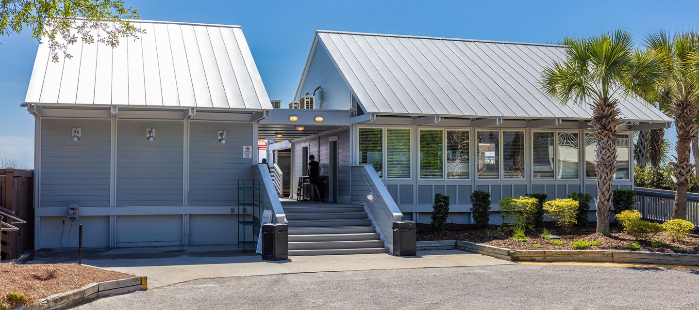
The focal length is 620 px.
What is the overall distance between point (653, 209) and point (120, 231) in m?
14.4

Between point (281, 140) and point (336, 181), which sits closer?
point (336, 181)

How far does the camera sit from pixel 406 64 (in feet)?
61.8

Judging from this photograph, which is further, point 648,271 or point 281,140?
point 281,140

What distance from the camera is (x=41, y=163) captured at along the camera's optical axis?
1456 centimetres

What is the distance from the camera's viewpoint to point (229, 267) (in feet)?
37.4

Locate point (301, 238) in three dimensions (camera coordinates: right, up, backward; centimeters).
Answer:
(-106, -186, -1367)

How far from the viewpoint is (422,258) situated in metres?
12.8

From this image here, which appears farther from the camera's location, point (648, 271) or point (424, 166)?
point (424, 166)

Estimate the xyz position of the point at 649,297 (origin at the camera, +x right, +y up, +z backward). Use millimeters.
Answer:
(4290, -2036, -8797)

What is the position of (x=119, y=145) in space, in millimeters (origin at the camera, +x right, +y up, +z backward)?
(-5641, 232, -15078)

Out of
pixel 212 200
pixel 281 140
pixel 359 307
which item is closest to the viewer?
pixel 359 307

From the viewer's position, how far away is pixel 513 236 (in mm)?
14180

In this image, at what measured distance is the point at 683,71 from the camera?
14.3 m

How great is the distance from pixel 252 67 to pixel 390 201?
5.81 m

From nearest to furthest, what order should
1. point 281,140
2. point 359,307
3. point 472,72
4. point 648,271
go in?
point 359,307 → point 648,271 → point 472,72 → point 281,140

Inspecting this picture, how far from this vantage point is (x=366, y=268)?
11516 millimetres

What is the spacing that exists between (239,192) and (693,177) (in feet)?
44.8

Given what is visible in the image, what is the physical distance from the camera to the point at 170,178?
606 inches

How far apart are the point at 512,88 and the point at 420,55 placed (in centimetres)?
323

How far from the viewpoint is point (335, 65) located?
1802 cm

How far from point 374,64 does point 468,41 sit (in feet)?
15.6

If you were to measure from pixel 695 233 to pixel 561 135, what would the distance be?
455 cm
